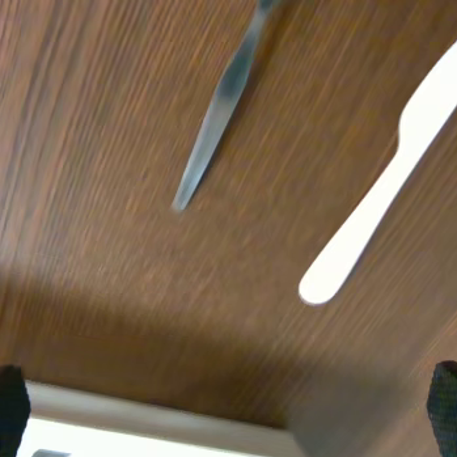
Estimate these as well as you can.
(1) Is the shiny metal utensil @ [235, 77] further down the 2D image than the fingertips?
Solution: No.
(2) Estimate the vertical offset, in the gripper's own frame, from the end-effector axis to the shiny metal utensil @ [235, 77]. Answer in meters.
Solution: 0.05 m up.
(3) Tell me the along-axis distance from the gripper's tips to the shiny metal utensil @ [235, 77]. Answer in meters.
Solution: ~0.13 m.
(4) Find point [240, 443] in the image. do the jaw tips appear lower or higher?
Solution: Higher.
